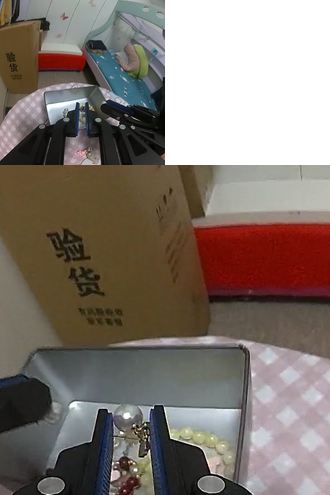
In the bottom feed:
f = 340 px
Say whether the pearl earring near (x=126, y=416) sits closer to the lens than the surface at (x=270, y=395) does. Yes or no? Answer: Yes
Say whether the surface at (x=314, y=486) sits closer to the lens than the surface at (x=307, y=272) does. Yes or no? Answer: Yes
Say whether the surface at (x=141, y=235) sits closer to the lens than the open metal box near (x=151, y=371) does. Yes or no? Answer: No
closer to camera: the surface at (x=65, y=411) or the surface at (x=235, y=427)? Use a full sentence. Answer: Measured from the camera, the closer of the surface at (x=65, y=411) and the surface at (x=235, y=427) is the surface at (x=235, y=427).
